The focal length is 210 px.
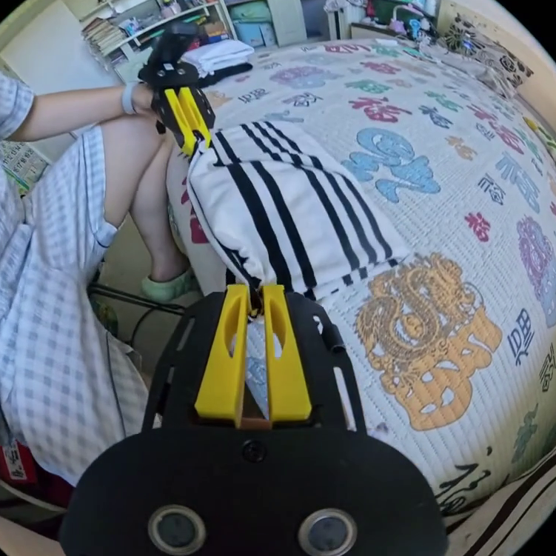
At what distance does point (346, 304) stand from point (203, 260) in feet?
0.69

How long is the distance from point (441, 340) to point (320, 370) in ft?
0.72

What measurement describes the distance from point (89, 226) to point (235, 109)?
424mm

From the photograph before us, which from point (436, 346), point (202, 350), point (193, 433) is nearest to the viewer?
point (193, 433)

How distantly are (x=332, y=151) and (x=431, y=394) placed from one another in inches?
14.72

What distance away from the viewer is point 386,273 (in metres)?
0.23

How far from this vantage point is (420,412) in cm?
17.2

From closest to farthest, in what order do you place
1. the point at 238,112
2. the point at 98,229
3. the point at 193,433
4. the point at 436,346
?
the point at 193,433, the point at 436,346, the point at 98,229, the point at 238,112

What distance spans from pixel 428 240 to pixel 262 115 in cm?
40.8

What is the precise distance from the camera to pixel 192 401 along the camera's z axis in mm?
56

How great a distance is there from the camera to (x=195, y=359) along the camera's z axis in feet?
0.23

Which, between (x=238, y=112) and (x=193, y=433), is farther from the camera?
(x=238, y=112)

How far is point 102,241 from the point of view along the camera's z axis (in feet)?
1.04

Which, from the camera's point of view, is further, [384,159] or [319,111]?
[319,111]

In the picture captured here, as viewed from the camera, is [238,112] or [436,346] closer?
[436,346]

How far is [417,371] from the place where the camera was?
7.48 inches

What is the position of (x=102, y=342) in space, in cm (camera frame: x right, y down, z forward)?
(-25.3, 9.0, 22.3)

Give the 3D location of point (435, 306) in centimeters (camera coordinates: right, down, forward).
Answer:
(19.1, 3.0, 20.9)

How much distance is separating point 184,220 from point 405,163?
390 mm

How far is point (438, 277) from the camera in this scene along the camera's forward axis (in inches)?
8.66

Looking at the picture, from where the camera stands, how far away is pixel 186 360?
0.07 m

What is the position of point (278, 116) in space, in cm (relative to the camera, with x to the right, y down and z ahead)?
(0.9, -34.1, 36.8)

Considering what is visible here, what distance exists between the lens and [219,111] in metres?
0.42
